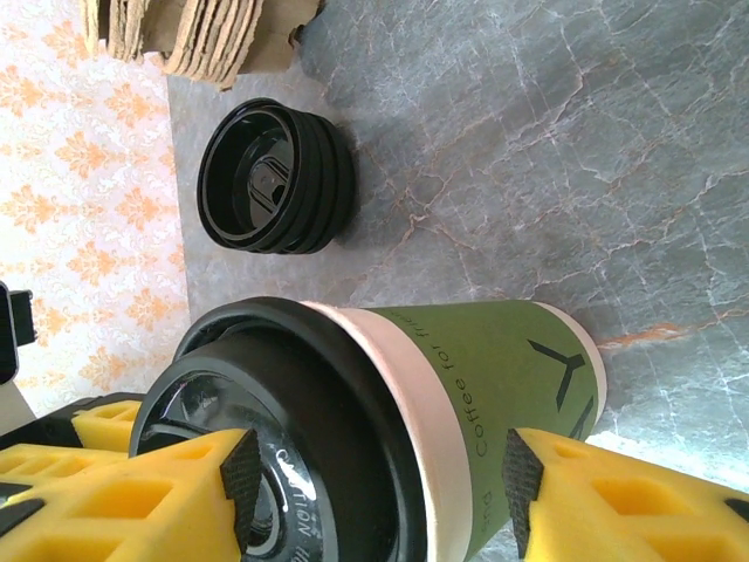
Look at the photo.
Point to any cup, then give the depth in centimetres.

(x=493, y=385), 12.1 cm

